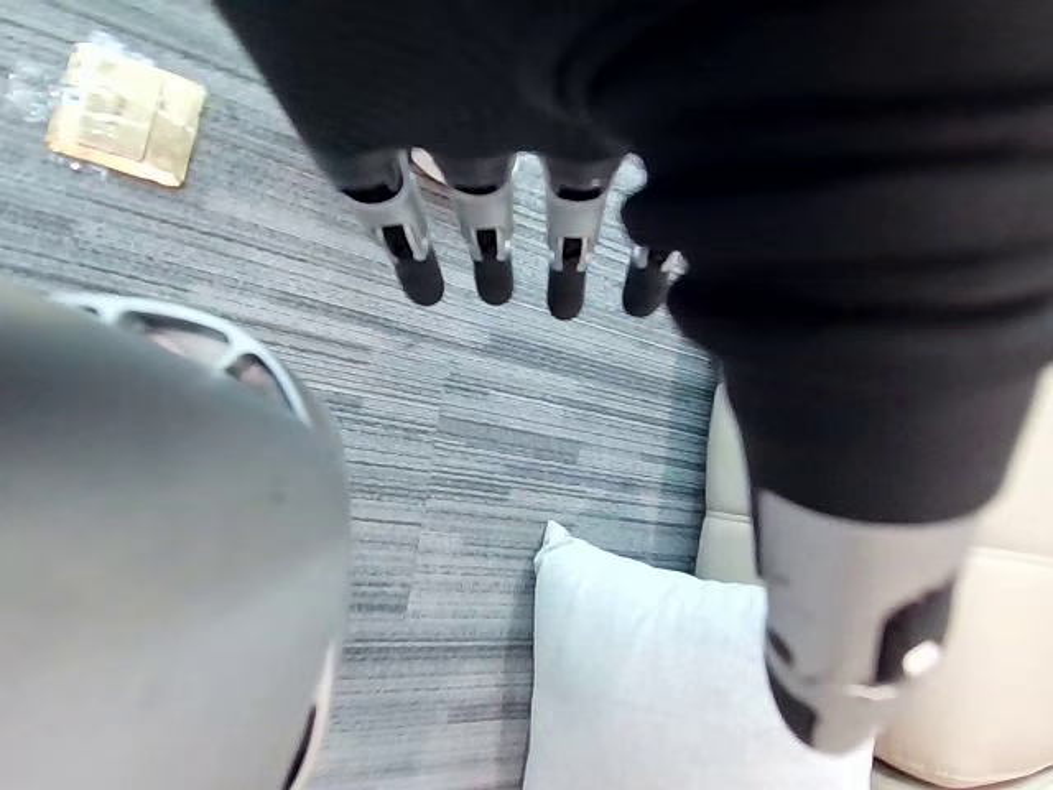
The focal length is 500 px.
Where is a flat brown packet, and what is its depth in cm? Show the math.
Location: (124, 107)
Edges: (111, 171), (144, 62)
Apparent size = √((144 − 111)² + (171 − 62)²) = 114 px
True size ≈ 11.1 cm
Depth = focal length × true size / apparent size = 500 × 11.1 / 114 = 48.7 cm
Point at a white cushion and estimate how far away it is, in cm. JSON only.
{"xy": [658, 675], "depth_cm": 49.8}
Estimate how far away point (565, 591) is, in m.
0.606
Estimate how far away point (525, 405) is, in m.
0.619
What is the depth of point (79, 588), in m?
0.099
